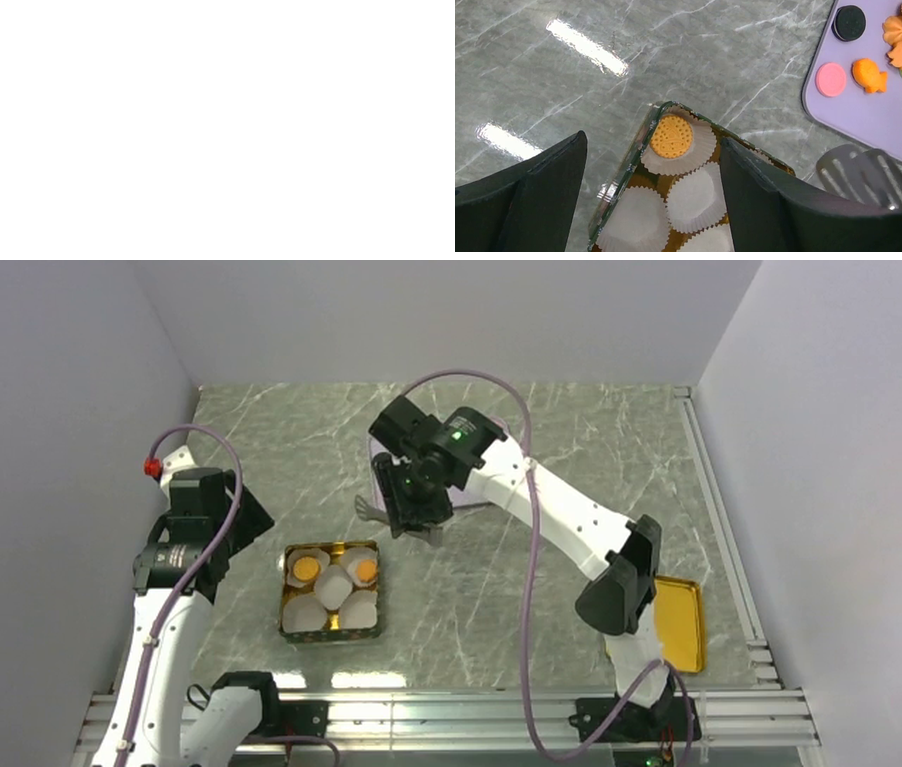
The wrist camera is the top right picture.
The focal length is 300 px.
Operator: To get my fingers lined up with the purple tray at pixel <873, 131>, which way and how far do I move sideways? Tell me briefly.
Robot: Maybe 296 mm to the right.
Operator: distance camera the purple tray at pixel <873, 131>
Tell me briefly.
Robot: Roughly 416 mm.
